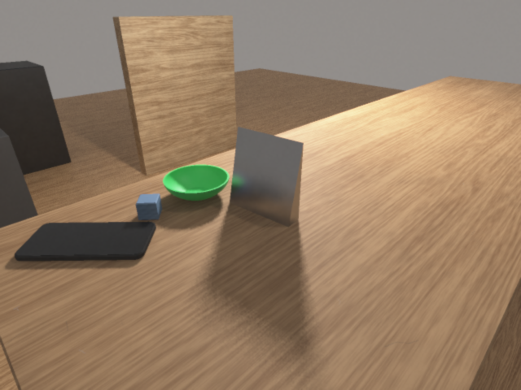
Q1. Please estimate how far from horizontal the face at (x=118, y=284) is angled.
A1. 0 deg

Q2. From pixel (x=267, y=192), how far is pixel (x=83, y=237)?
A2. 24.2 cm

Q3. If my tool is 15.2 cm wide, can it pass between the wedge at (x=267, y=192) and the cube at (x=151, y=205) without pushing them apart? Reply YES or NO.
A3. NO

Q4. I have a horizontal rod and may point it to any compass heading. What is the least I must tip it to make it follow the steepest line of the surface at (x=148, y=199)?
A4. 2 deg

